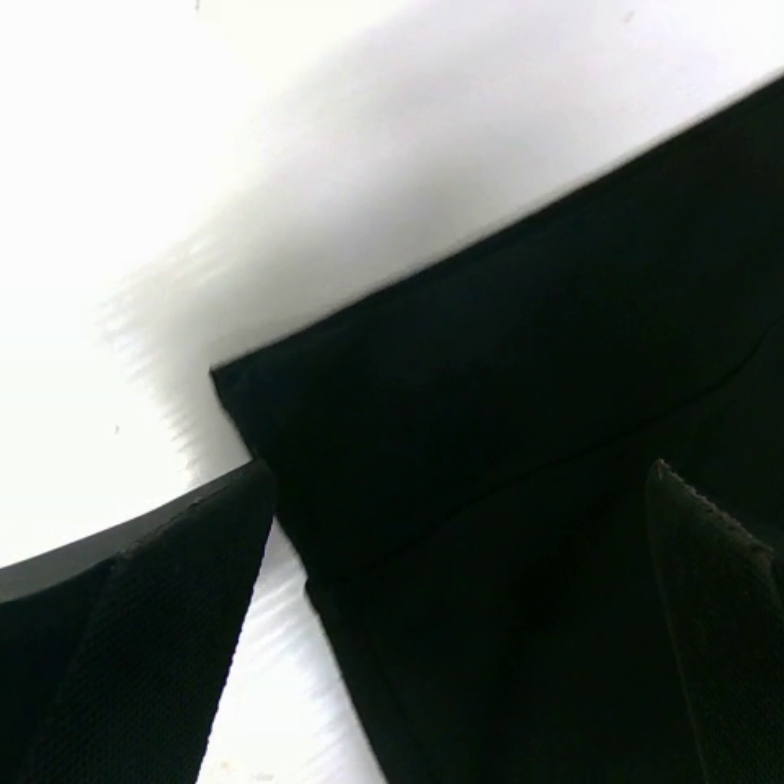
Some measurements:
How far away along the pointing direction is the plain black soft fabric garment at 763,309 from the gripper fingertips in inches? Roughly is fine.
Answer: 3 in
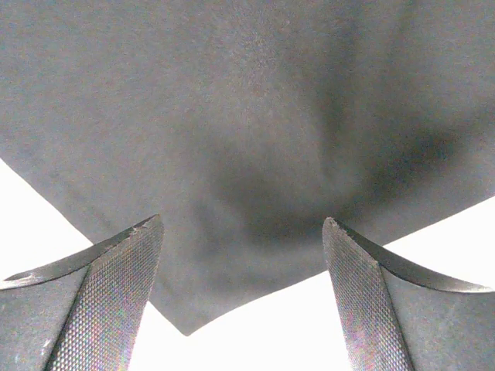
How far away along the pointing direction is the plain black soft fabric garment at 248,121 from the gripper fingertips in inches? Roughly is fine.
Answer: 2 in
